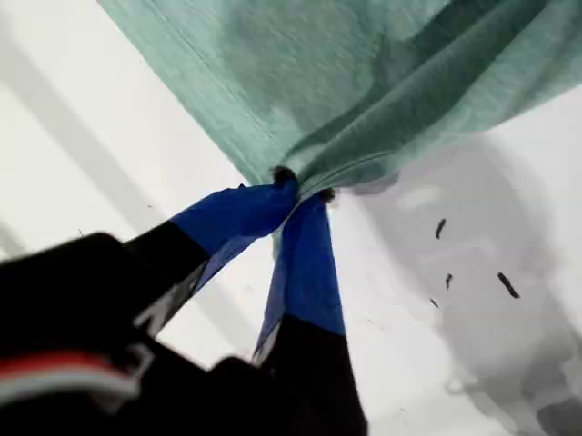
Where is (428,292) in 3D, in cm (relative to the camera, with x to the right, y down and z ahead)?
(7.0, 3.8, 22.4)

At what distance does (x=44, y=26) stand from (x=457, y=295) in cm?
23.8

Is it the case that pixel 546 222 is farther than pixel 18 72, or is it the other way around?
pixel 18 72

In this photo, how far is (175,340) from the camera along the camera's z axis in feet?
1.191

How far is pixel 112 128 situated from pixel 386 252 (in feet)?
0.524

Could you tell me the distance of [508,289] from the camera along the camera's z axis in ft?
0.668

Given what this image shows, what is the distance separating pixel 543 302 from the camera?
20.0 centimetres

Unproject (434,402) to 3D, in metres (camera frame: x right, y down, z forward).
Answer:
(0.090, 0.114, 0.277)

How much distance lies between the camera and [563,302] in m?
0.196

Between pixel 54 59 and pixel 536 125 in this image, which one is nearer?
pixel 536 125

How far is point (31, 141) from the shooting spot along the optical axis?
279 millimetres

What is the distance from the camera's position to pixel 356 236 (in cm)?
22.0

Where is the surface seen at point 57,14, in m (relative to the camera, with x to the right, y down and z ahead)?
(-0.107, -0.094, 0.208)

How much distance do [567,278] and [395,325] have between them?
0.091 metres

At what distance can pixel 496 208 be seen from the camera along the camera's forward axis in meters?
0.181

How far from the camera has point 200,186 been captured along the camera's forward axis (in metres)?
0.244

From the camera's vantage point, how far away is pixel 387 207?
7.95 inches

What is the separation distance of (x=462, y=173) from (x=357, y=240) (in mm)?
63

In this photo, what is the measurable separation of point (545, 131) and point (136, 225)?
0.233m

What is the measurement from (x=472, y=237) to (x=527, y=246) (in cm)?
2.1

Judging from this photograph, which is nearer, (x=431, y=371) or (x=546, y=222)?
(x=546, y=222)
